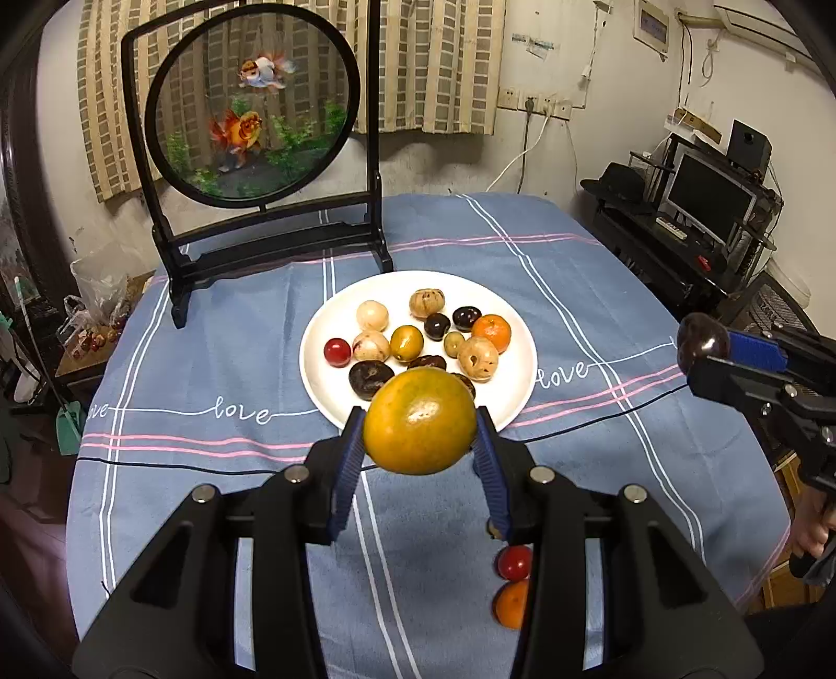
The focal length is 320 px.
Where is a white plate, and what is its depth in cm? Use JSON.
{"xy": [509, 387], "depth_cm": 32.9}
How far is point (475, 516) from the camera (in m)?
0.25
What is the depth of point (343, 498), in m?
0.08
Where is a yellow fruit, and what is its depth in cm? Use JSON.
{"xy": [419, 428], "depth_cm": 9.9}
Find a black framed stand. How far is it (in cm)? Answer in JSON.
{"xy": [187, 274], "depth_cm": 42.0}
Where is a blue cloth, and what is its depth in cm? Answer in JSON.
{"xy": [210, 395], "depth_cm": 30.8}
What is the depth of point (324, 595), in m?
0.18
